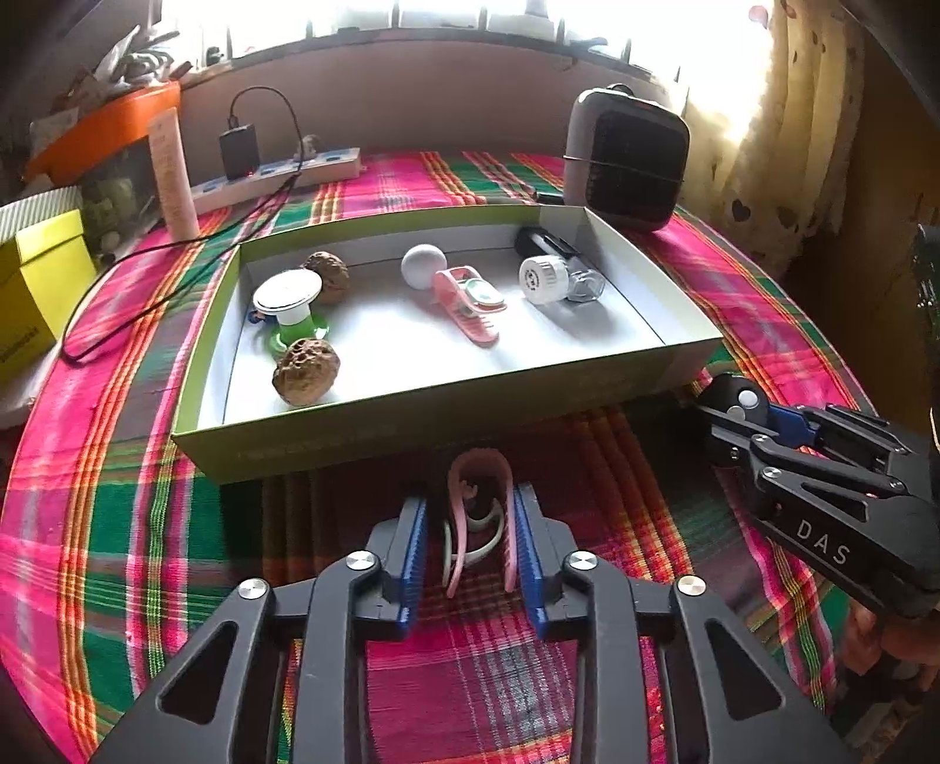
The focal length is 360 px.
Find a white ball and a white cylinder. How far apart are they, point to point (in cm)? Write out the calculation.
White ball: pixel (422, 265), depth ≈ 19.0 cm
White cylinder: pixel (547, 278), depth ≈ 18.4 cm
Offset across the image ≈ 6.8 cm
Depth offset = 19.0 - 18.4 = 0.6 cm
Distance = √(offset across the image² + depth offset²) = √(6.8² + 0.6²) = 6.8 cm
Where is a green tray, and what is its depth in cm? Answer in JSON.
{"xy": [410, 418], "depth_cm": 11.9}
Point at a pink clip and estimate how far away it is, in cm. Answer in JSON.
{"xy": [470, 307], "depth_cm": 16.8}
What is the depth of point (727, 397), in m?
0.14
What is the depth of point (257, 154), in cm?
32.1
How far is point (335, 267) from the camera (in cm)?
17.4
